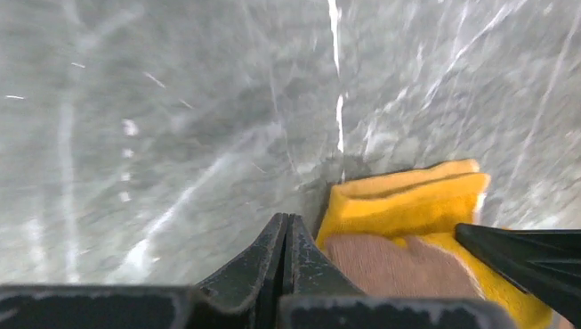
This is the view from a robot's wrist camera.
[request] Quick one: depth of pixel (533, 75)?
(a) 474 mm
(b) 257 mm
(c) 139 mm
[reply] (b)
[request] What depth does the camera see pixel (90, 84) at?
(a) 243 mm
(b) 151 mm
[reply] (b)
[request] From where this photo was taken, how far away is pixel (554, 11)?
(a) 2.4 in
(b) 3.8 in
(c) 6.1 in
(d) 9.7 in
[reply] (d)
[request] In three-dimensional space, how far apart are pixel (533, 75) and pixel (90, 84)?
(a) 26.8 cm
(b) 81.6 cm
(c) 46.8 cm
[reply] (a)
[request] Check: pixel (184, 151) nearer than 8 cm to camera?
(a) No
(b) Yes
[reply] (a)
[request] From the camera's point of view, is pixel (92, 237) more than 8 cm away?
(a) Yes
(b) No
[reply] (a)
